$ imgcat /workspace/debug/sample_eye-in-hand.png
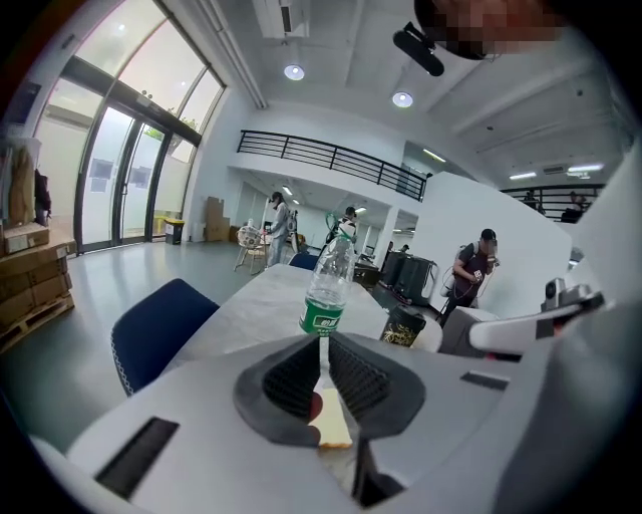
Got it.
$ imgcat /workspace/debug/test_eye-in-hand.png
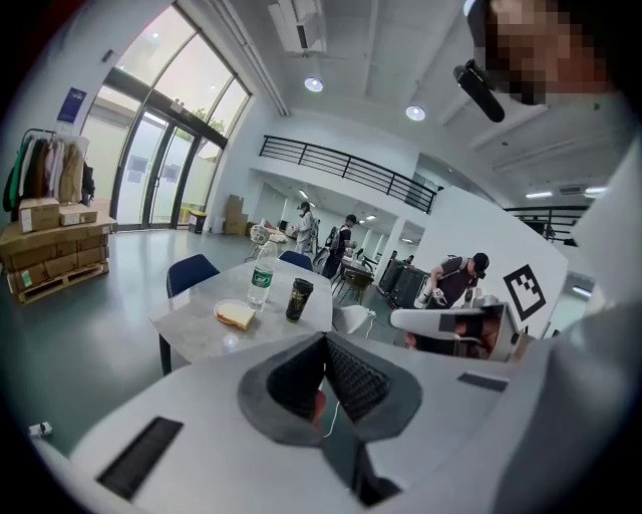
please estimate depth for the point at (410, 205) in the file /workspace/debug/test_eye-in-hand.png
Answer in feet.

14.2 ft

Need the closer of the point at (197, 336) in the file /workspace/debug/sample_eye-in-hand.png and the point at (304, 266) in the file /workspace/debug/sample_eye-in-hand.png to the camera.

the point at (197, 336) in the file /workspace/debug/sample_eye-in-hand.png

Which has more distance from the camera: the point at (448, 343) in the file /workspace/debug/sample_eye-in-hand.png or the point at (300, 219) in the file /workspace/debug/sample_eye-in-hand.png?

the point at (300, 219) in the file /workspace/debug/sample_eye-in-hand.png

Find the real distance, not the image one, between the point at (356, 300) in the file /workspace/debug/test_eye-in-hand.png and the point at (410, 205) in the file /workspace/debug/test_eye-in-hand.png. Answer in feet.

11.6 ft

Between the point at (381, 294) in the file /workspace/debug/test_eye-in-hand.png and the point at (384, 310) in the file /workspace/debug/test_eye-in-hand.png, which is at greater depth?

the point at (381, 294) in the file /workspace/debug/test_eye-in-hand.png

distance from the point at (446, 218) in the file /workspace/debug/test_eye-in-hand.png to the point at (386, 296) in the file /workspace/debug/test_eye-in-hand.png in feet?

8.8 ft

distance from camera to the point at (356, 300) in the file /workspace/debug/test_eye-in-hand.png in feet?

10.4 ft

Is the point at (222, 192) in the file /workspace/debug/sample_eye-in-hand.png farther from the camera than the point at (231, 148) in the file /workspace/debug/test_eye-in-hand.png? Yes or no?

yes

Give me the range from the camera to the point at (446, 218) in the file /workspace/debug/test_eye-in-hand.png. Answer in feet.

10.7 ft

